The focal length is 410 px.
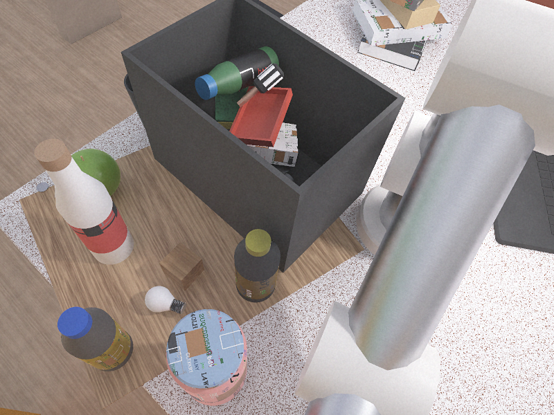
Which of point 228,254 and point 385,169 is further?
point 385,169

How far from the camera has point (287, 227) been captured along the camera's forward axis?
49.5 cm

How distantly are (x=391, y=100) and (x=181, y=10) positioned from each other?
2150 mm

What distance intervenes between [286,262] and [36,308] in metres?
1.220

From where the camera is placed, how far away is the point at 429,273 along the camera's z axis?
1.176 feet

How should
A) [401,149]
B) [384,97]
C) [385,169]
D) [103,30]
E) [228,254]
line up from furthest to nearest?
[103,30] → [385,169] → [228,254] → [384,97] → [401,149]

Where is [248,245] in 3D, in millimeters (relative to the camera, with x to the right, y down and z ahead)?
(-33, 44, 471)

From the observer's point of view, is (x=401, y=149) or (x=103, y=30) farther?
(x=103, y=30)

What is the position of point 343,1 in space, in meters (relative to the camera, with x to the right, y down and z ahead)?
(0.160, -0.494, 0.973)

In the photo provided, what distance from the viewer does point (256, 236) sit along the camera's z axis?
0.478m

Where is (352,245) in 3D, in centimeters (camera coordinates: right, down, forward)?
(11.8, 6.0, 64.1)

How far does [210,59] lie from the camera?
63.7cm

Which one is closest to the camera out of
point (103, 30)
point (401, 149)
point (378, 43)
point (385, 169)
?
point (401, 149)

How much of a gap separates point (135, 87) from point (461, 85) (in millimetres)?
415

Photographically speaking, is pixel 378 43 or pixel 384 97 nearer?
pixel 384 97

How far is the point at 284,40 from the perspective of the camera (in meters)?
0.578

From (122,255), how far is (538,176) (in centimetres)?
71.3

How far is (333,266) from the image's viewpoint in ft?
2.037

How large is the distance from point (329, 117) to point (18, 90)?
1883 mm

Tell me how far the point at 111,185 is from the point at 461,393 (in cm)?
57.6

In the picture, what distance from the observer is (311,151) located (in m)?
0.707

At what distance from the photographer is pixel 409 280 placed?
36.4cm

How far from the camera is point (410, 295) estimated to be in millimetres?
366
